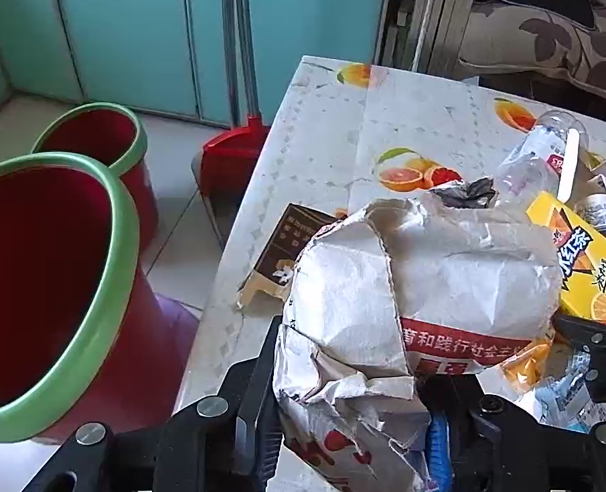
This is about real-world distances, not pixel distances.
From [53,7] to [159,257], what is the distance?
0.756m

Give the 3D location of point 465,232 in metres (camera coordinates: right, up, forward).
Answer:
(0.032, 0.002, 0.078)

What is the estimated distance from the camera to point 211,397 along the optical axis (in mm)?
84

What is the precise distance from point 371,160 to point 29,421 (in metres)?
0.338

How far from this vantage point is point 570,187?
0.884 ft

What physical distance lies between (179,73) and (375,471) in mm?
1009

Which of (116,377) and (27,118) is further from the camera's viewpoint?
(27,118)

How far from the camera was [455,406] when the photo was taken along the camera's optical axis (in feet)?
0.258

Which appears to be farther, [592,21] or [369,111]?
[592,21]

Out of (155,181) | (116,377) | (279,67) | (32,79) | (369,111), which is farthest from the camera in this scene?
(32,79)

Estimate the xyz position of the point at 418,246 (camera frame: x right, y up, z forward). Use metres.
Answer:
(0.023, 0.000, 0.079)

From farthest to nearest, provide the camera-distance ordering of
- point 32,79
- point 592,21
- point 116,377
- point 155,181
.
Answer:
point 32,79 → point 155,181 → point 592,21 → point 116,377

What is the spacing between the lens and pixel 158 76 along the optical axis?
3.086 ft

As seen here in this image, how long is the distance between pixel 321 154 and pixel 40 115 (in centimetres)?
121.5

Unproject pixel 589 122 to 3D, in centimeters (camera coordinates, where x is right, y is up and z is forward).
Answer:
(36.7, 15.6, 41.9)

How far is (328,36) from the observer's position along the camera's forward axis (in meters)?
0.738

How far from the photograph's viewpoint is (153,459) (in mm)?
71

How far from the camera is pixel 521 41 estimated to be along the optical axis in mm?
571

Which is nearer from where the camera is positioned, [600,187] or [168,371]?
[600,187]

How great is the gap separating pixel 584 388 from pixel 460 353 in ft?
0.669

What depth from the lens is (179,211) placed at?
89.5cm

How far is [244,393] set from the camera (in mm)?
86

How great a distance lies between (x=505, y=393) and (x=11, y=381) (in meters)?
0.470
